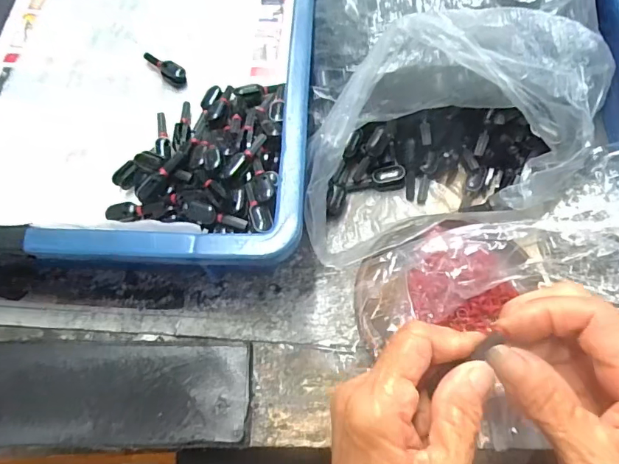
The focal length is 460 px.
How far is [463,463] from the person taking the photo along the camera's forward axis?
0.175 metres

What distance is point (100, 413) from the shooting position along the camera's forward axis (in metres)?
0.270

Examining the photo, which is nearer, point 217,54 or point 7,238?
point 7,238

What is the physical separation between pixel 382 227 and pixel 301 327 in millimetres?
89

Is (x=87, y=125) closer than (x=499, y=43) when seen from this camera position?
No

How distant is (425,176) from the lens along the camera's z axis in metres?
0.333

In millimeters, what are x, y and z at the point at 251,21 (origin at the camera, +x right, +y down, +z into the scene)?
(-51, -187, 409)

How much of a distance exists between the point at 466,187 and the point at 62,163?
0.298 meters

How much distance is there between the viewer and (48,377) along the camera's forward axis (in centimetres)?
27.6

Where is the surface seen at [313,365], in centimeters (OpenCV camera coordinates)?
(0.3, 8.4, 28.9)

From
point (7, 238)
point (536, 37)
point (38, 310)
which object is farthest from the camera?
point (38, 310)

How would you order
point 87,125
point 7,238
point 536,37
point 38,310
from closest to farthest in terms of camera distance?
point 7,238 → point 536,37 → point 38,310 → point 87,125

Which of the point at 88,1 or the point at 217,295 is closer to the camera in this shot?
the point at 217,295

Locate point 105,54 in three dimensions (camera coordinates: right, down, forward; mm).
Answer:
(-172, -150, 389)

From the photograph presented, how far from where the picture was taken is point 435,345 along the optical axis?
195mm

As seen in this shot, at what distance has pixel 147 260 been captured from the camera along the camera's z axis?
0.249 meters

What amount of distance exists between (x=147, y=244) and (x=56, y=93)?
210 millimetres

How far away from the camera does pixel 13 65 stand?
0.385 meters

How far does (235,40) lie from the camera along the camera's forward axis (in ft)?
1.316

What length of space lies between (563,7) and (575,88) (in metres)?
0.062

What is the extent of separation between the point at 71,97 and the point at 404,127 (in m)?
0.265

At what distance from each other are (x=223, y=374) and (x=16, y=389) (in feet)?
0.410

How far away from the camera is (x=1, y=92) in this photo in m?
0.372
